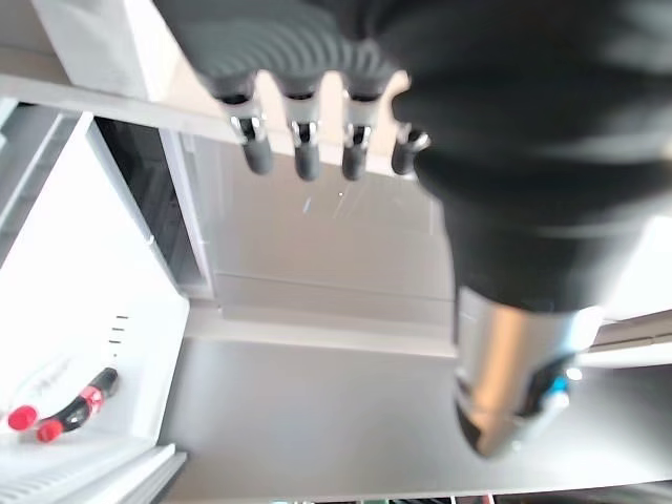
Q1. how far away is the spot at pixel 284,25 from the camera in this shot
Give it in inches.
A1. Roughly 2.6 inches.

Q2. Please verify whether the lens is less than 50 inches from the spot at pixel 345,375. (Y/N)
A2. Y.

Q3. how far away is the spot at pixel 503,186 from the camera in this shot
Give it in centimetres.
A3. Roughly 5.9 centimetres.

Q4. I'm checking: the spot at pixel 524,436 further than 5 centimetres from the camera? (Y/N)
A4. Y.

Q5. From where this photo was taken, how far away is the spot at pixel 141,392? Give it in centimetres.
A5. Roughly 59.4 centimetres.

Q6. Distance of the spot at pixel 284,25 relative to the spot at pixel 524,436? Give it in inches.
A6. Roughly 5.2 inches.

